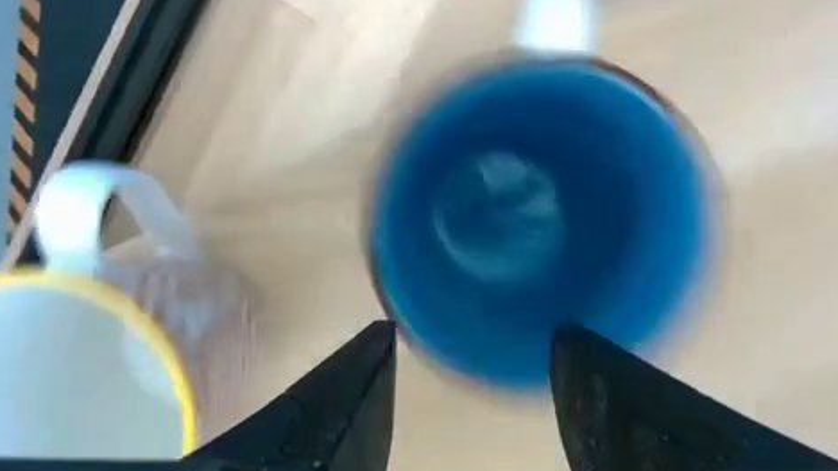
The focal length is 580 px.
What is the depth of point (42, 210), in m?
0.171
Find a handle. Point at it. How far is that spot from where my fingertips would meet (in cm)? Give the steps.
Where the fingertips would meet: at (470, 341), depth ≈ 11.0 cm
Handle: at (557, 8), depth ≈ 28.6 cm
Ahead = object depth − fingertip depth = 28.6 − 11.0 = 17.6 cm
Right of the fingertips ≈ 6.0 cm
Down from the fingertips ≈ -13.4 cm
Distance = √(ahead² + right² + down²) = √(17.6² + 6.0² + (-13.4)²) = 22.9 cm
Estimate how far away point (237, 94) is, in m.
0.296
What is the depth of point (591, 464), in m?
0.085
